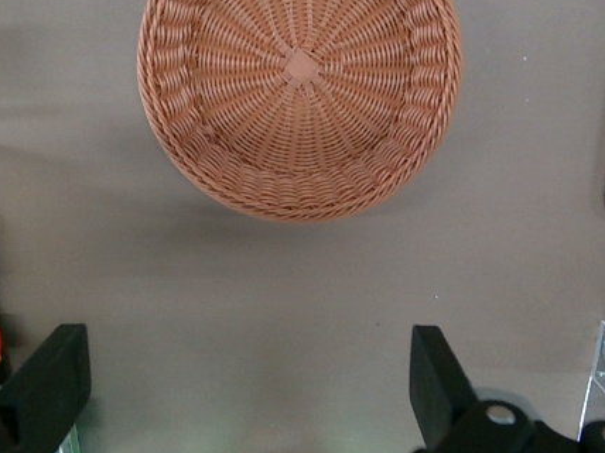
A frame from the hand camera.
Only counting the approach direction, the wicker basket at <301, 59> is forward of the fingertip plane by 388 mm.
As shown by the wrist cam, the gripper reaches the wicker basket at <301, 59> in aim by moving up.
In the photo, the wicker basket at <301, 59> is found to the right of the gripper.
